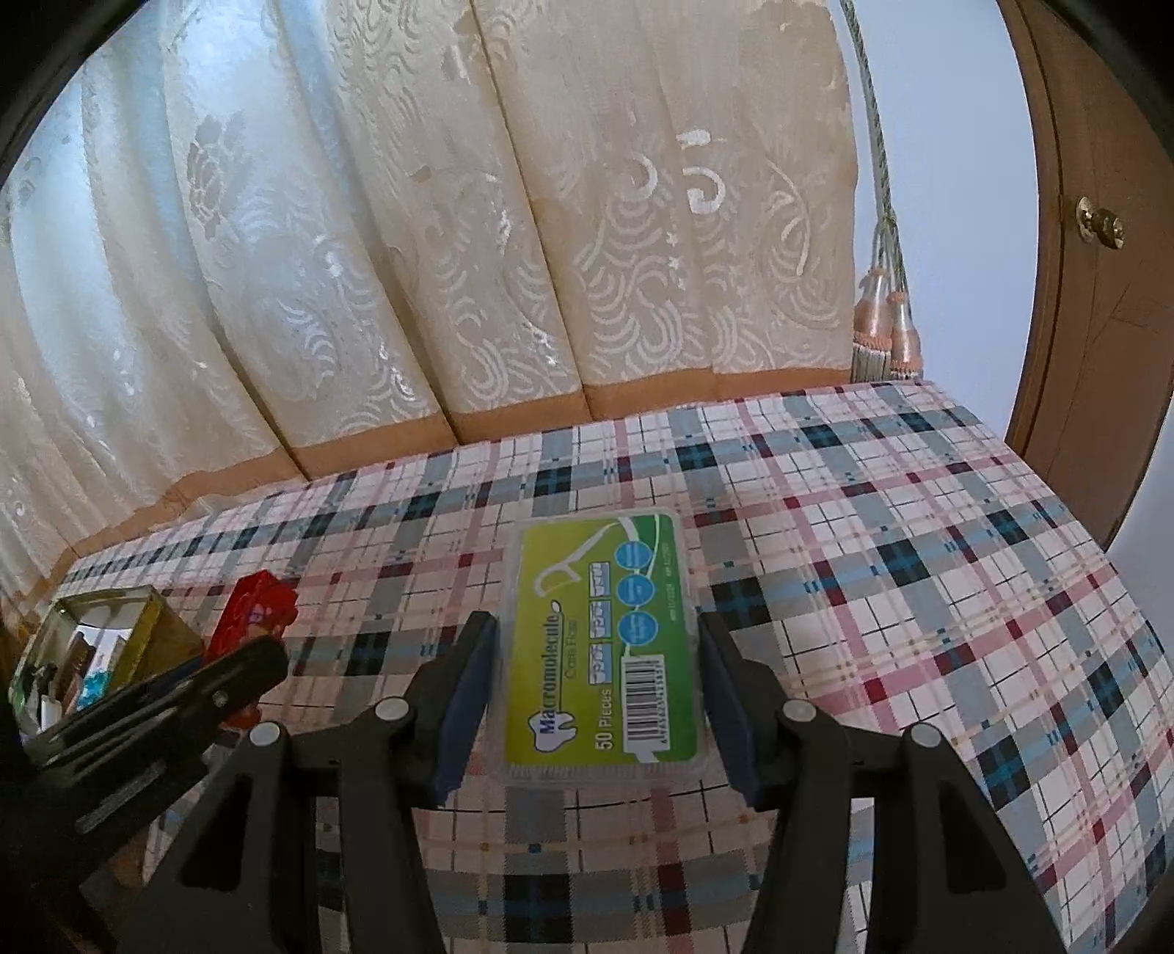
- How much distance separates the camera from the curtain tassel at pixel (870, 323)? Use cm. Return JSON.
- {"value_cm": 28.6}
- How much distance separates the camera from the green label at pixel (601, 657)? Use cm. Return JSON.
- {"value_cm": 10.2}
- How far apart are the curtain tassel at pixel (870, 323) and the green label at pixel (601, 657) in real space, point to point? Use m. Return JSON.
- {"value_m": 0.338}
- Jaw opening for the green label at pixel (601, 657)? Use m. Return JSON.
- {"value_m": 0.043}
